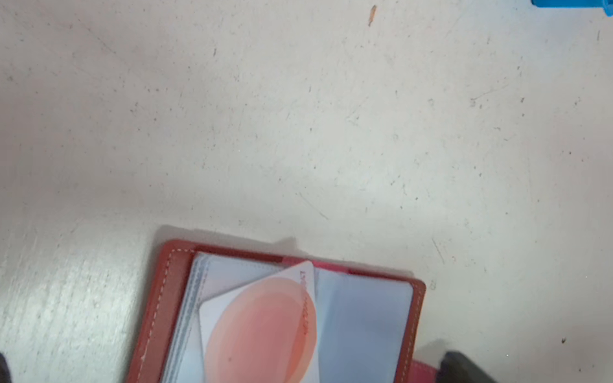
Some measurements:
the spot at pixel (527,229) z distance from camera (cm) = 33
estimated depth of the spot at pixel (153,22) (cm) = 14
est. distance the spot at pixel (153,22) to the spot at pixel (45,78) (cm) = 4
depth of the spot at pixel (352,18) (cm) = 20
the spot at pixel (446,137) depth (cm) = 26
farther item, the spot at pixel (19,45) vs the spot at pixel (265,320) = spot at pixel (265,320)
true distance the spot at pixel (527,229) to the spot at pixel (446,137) (cm) = 11
the spot at pixel (45,78) depth value (cm) = 12
